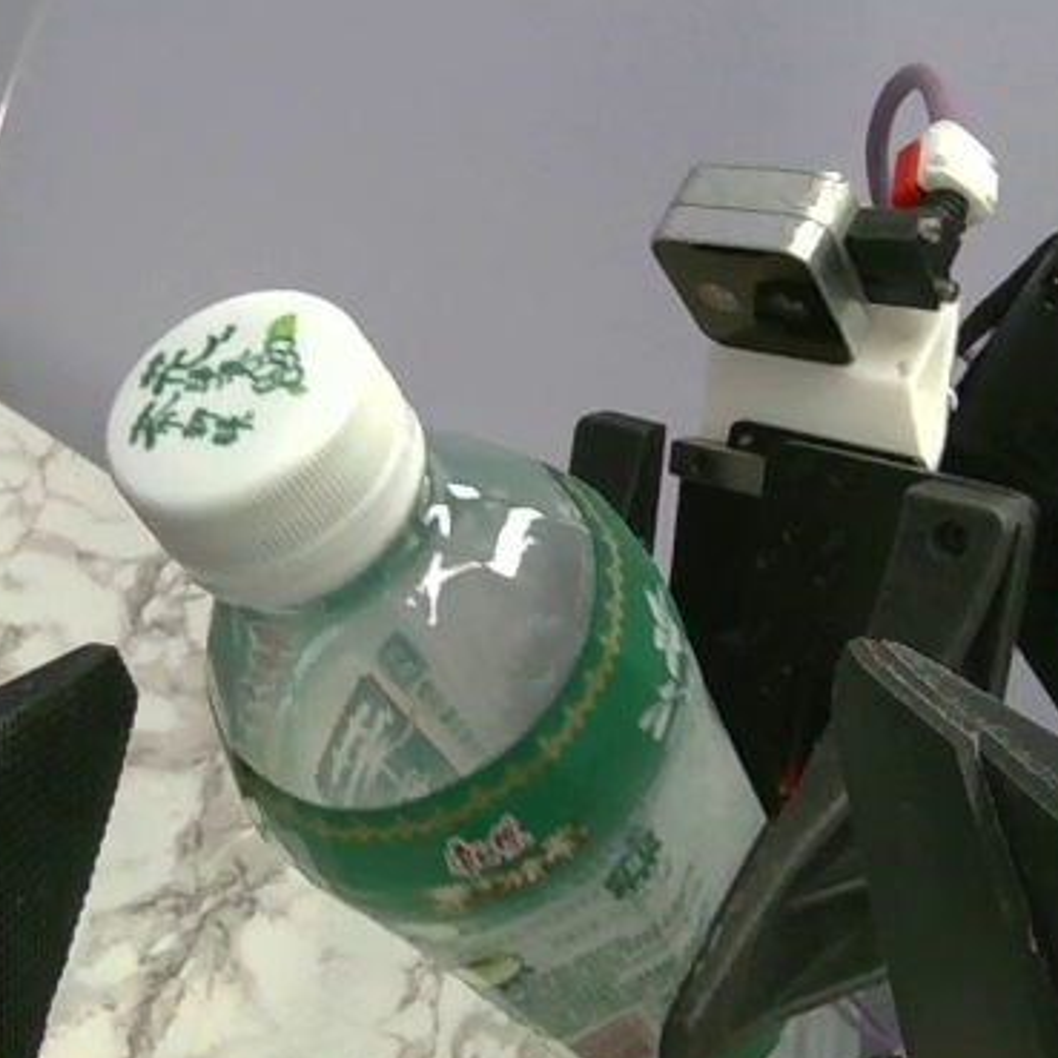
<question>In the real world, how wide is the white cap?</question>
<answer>about 0.029 m</answer>
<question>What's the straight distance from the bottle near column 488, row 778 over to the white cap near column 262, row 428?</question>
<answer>about 0.051 m</answer>
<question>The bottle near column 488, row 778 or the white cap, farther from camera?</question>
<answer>the bottle</answer>
